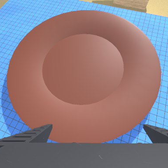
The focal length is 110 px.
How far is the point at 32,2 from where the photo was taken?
9.93 inches

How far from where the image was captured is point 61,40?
0.20m

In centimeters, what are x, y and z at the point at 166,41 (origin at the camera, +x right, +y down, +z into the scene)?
(13.9, -7.2, 18.9)

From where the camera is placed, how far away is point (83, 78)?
169 mm

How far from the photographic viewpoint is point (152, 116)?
146mm

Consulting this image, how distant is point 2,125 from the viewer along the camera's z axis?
15.4cm

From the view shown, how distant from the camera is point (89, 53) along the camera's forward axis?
0.19 metres

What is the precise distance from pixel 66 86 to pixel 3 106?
95 mm

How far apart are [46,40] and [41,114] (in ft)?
0.41

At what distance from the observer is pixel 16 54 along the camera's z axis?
0.18 m

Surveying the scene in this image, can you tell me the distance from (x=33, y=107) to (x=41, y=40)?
114mm

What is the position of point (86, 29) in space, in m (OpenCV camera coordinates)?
(0.005, -0.098, 0.202)

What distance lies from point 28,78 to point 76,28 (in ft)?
0.39

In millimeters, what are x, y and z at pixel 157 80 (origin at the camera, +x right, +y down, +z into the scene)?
(98, -4, 149)

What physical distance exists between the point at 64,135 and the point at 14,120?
77 mm

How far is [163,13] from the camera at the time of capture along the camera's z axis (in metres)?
1.44

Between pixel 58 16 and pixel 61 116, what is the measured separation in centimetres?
17.9

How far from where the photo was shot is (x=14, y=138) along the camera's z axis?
0.08 meters
